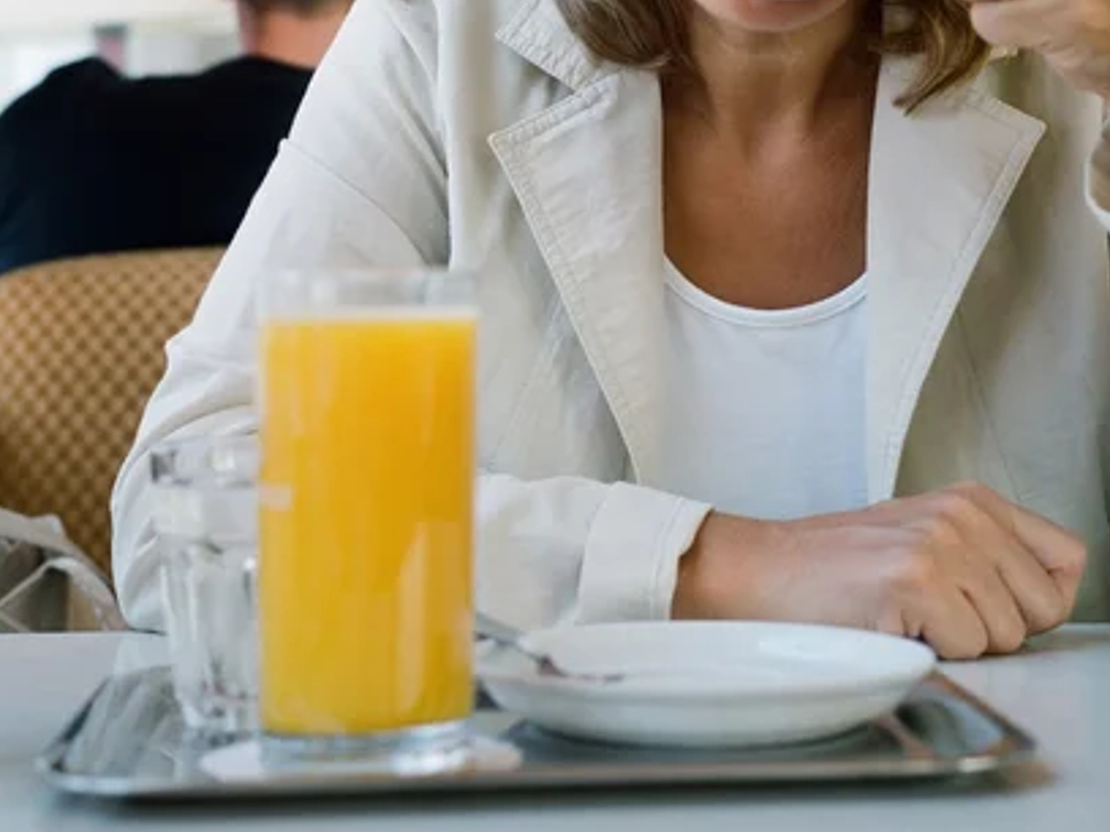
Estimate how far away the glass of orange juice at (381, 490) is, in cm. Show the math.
Edges: (366, 271), (366, 768)
Actual size across the line of sight ≈ 14.2 cm
Size in pixels = 768 - 271 = 497 px
Focal length ≈ 2430 px
Distance from the camera = focal length × actual size / size in pixels = 2430 × 14.2 / 497 = 69.4 cm
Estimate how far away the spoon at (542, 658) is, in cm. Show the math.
Edges: (474, 623), (617, 684)
Actual size across the line of sight ≈ 5.0 cm
Size in pixels = √((617 - 474)² + (684 - 623)²) = 155 px
Distance from the camera = focal length × actual size / size in pixels = 2430 × 5.0 / 155 = 78.4 cm
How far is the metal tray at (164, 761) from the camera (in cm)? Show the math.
Edges: (55, 736), (1032, 736)
Actual size across the line of sight ≈ 27.1 cm
Size in pixels = 1032 - 55 = 977 px
Distance from the camera = focal length × actual size / size in pixels = 2430 × 27.1 / 977 = 67.4 cm
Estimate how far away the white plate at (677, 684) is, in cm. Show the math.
Edges: (475, 660), (932, 672)
Actual size across the line of sight ≈ 13.5 cm
Size in pixels = √((932 - 475)² + (672 - 660)²) = 457 px
Distance from the camera = focal length × actual size / size in pixels = 2430 × 13.5 / 457 = 71.8 cm
